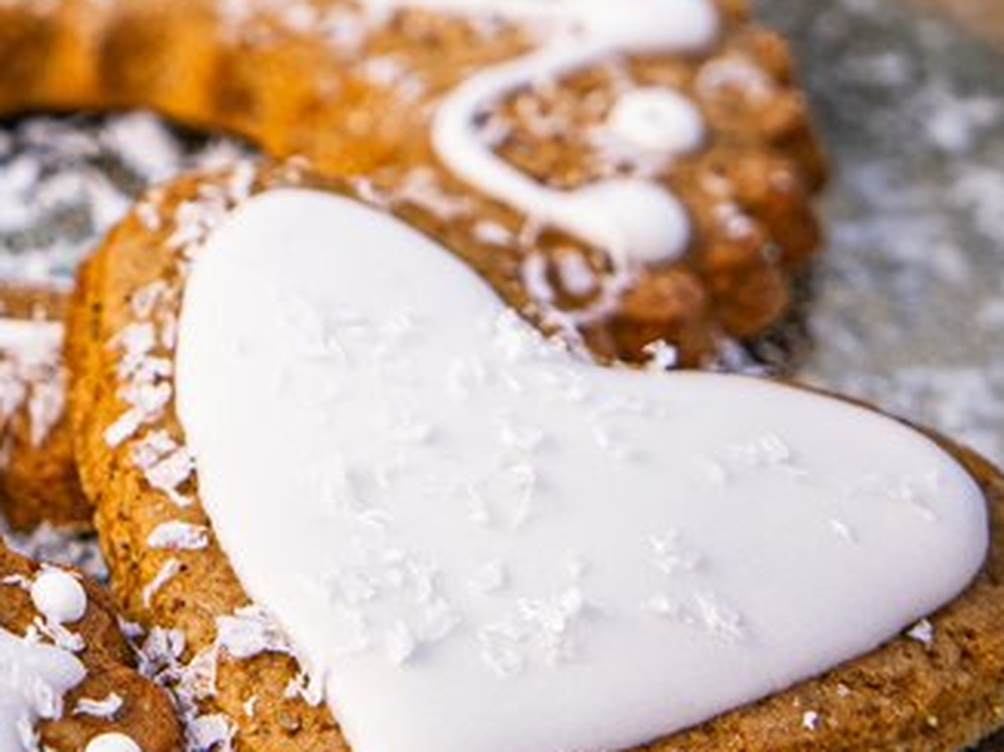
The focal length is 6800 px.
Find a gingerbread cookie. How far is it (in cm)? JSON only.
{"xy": [161, 13], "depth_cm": 55.7}
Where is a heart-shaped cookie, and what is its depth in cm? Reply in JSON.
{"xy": [515, 568], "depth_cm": 48.0}
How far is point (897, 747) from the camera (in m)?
0.48
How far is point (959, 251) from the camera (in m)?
0.54
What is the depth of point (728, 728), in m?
0.47
